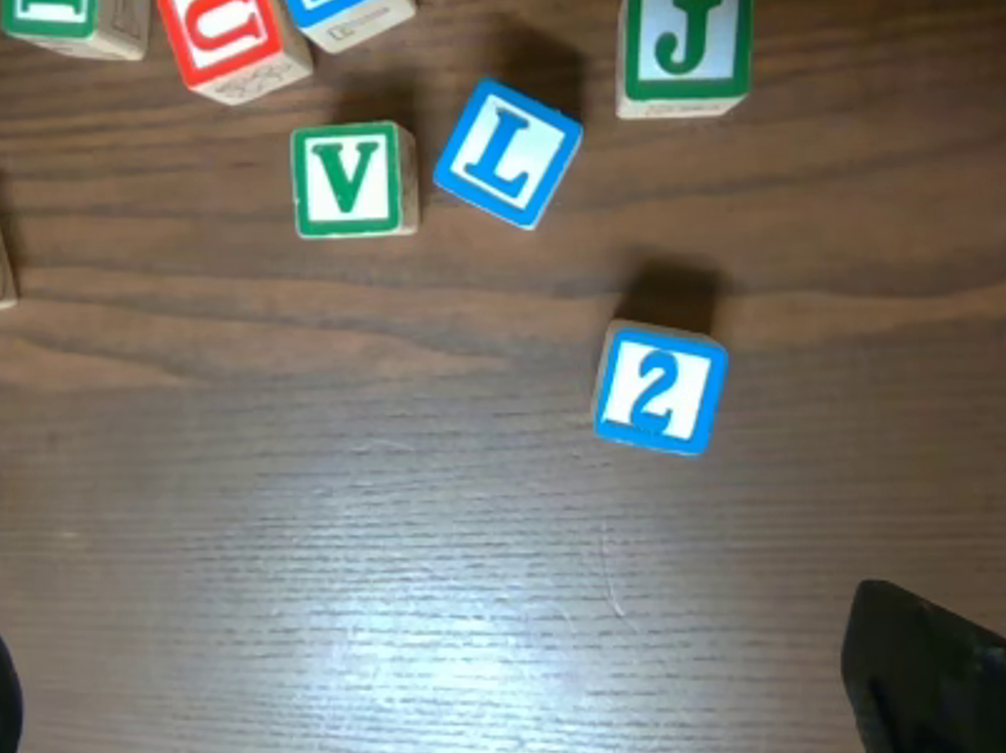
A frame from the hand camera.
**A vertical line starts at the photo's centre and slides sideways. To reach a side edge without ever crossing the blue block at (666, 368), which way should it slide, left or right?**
left

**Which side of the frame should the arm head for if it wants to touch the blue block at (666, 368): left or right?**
right

